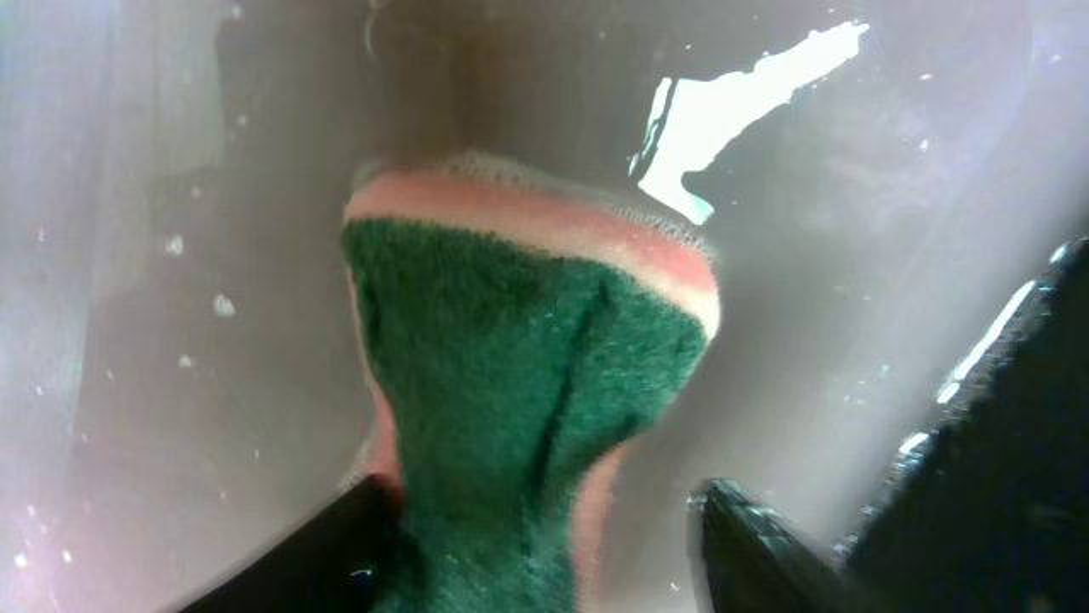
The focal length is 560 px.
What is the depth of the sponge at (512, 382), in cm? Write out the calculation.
Real size ~ 4.2 cm
Opposite edges: (382, 393), (696, 367)
Apparent size = sqrt((696 - 382)**2 + (393 - 367)**2) = 315 px
Distance = focal length * real size / apparent size = 560 * 4.2 / 315 = 7.5 cm
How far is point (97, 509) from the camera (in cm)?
11.3
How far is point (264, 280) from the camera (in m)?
0.094
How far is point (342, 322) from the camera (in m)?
0.097
